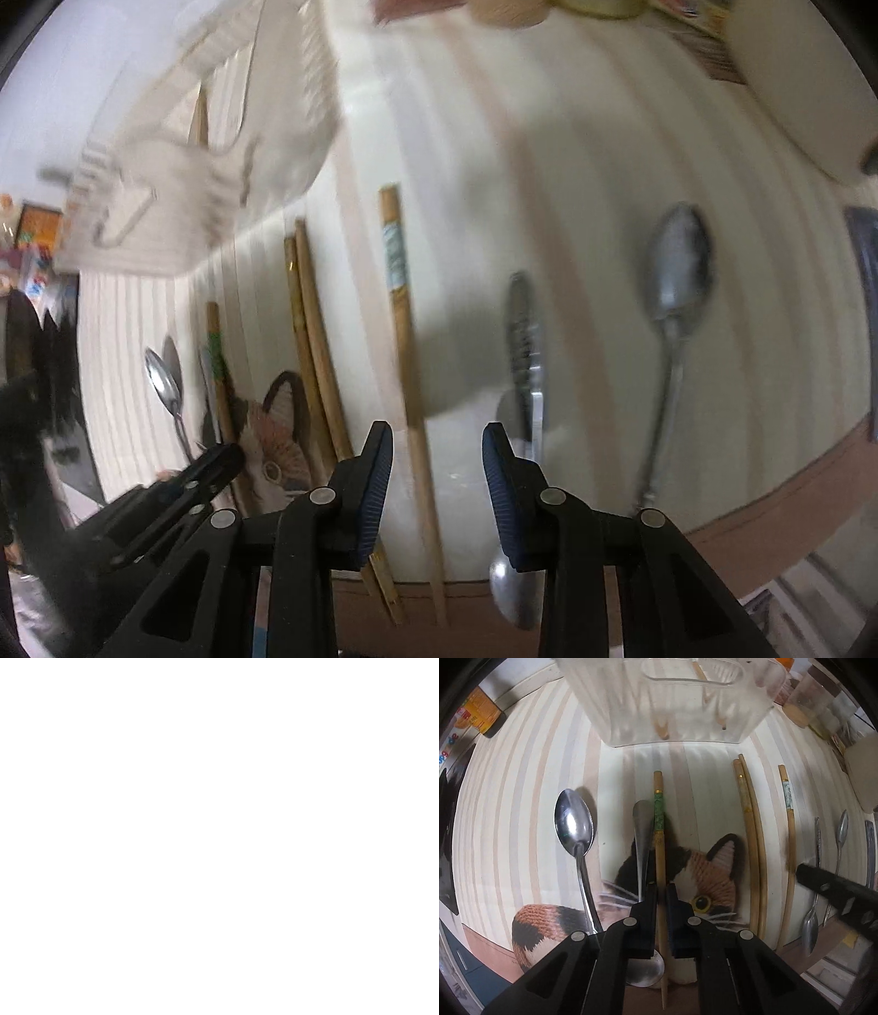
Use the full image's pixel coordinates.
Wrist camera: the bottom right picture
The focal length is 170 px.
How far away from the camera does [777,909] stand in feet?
0.418

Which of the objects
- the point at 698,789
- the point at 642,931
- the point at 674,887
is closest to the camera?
the point at 642,931

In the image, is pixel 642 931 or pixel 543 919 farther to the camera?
pixel 543 919

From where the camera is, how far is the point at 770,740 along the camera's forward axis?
0.144m

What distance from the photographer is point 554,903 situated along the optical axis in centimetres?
12.8

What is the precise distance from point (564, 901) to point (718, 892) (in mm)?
136

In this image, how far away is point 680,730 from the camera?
0.405 feet

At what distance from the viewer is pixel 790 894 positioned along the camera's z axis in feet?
0.421

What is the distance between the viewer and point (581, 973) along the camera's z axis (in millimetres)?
48

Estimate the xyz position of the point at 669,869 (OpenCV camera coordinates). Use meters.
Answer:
(0.008, 0.020, 0.131)

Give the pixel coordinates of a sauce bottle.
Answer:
(480, 716)

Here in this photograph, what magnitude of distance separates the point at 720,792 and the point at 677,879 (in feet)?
0.277

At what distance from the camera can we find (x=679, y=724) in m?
0.116

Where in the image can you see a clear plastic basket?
(672, 699)

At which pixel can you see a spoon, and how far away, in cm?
(573,822), 12.1 cm

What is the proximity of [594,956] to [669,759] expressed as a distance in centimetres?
15.6

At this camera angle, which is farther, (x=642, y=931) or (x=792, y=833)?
(x=792, y=833)

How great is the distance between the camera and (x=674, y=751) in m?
0.141

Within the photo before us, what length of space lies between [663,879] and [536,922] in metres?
0.142

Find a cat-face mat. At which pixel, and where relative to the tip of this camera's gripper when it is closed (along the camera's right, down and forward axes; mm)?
(713, 878), offset (44, -7, 0)

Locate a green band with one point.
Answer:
[659, 800]

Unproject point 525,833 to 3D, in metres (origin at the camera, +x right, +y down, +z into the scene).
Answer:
(-0.140, -0.012, 0.134)
